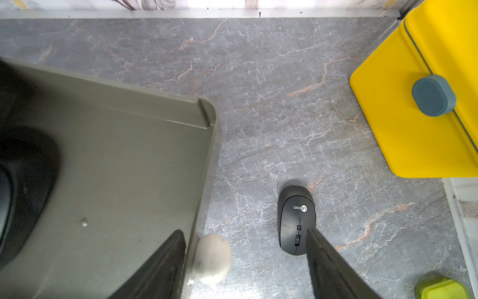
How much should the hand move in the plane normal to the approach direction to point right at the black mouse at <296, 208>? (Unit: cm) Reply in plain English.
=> In gripper coordinates, pointing the fingers straight at the black mouse at <296, 208> calls for a shift of 8.1 centimetres to the right and 10.8 centimetres down.
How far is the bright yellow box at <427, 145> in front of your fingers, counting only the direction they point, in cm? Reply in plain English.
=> Something like 15.7 centimetres.
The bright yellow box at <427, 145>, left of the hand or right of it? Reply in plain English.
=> right
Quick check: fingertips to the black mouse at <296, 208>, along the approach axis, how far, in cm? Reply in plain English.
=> Close to 12.9 centimetres.
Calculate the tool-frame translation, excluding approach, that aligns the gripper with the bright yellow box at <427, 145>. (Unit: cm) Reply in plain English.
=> The alignment correction needed for the bright yellow box at <427, 145> in the gripper frame is 26.6 centimetres to the right and 2.2 centimetres down.
